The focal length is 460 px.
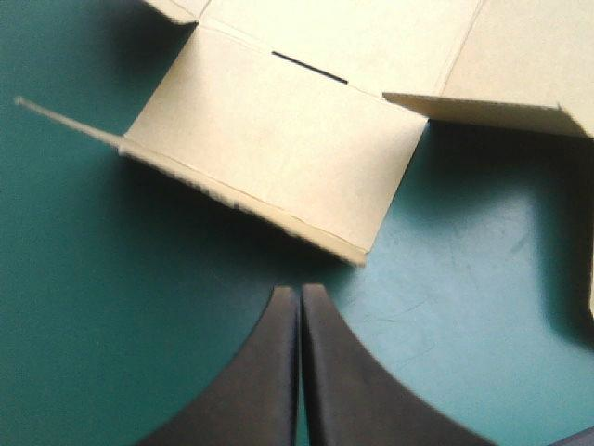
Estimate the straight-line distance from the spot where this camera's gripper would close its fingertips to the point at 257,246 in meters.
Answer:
0.16

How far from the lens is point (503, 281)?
0.27 meters

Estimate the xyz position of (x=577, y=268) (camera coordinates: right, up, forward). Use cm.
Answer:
(16.6, -4.0, 27.0)

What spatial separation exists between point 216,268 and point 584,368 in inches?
8.38

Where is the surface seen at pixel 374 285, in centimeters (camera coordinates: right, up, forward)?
(4.8, -5.1, 27.2)

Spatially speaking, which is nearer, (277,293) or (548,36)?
(277,293)

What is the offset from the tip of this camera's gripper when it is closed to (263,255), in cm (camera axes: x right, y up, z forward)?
(-2.0, -0.3, 16.0)

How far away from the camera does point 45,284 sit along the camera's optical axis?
279 mm

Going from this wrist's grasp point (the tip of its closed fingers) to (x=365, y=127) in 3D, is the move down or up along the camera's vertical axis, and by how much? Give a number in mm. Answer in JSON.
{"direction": "up", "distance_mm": 79}

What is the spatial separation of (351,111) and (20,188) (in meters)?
0.22

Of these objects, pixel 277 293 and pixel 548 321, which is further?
pixel 548 321

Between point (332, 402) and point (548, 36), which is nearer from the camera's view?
point (332, 402)

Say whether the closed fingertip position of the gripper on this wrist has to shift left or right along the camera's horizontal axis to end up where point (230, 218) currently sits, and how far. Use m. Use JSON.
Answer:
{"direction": "left", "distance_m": 0.041}

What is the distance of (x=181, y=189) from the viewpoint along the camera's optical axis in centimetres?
29.5

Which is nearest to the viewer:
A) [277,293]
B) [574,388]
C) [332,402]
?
[332,402]

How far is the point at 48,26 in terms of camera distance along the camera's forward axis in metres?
0.34

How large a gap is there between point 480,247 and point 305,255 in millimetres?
104

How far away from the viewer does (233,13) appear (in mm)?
333

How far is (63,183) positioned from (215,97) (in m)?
0.11

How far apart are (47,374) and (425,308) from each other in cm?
21.9

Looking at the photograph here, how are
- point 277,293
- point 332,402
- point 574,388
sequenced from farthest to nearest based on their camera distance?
point 574,388 → point 277,293 → point 332,402

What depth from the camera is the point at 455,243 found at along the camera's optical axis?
0.28 meters

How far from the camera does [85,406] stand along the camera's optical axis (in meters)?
0.26

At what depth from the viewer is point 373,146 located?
0.978 ft

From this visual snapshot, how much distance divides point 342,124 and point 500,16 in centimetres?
13.7

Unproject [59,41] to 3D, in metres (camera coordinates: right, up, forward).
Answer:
(-0.167, 0.113, 0.331)

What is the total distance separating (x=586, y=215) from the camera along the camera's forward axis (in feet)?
0.92
